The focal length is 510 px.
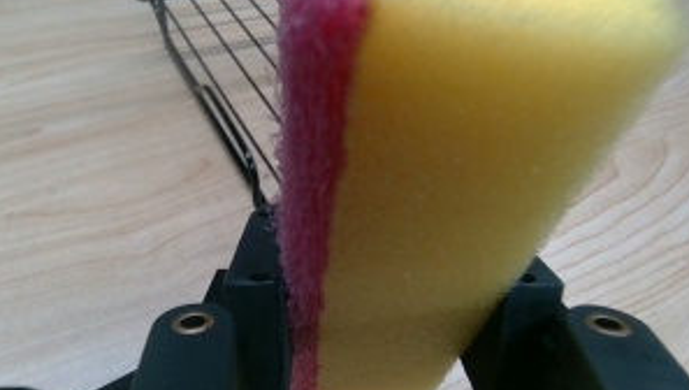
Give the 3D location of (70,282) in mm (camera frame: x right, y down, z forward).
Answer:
(-118, 37, 209)

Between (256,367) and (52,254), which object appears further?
(52,254)

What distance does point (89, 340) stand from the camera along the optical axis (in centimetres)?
19.3

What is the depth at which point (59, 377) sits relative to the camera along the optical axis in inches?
7.16

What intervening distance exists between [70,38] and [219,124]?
13.5cm

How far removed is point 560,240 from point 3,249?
0.881 ft

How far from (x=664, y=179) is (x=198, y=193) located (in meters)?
0.27

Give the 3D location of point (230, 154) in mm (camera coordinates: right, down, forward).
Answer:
(-63, -22, 275)

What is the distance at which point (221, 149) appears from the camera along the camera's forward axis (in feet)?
0.91

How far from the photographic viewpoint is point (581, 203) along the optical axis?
0.29 m

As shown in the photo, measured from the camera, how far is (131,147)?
0.27 m

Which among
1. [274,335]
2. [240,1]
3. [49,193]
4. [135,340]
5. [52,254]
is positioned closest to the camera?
[274,335]

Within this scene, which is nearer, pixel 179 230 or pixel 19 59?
pixel 179 230

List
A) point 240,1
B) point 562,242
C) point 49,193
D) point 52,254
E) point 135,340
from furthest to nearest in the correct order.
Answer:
1. point 240,1
2. point 562,242
3. point 49,193
4. point 52,254
5. point 135,340

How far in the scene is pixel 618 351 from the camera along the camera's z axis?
65 millimetres

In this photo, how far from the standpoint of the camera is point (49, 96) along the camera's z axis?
0.29 m

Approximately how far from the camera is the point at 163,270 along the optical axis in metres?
0.22

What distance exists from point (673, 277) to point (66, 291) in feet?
0.95

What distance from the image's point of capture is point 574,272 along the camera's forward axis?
0.829 ft

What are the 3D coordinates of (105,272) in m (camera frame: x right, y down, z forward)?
(-0.105, 0.034, 0.214)

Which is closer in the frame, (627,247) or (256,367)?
(256,367)

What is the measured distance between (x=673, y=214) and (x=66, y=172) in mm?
332

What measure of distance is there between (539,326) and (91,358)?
175 millimetres
